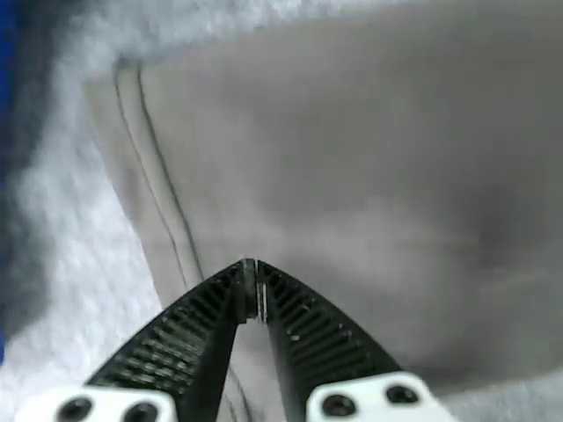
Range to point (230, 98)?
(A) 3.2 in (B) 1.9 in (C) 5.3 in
C
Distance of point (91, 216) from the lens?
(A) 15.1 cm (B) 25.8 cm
A
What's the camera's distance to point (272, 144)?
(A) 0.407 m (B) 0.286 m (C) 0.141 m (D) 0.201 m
C
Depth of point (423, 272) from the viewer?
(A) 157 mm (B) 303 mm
A
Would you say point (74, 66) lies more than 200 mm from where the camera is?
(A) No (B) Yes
A
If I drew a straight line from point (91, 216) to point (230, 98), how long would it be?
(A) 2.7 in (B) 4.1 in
A
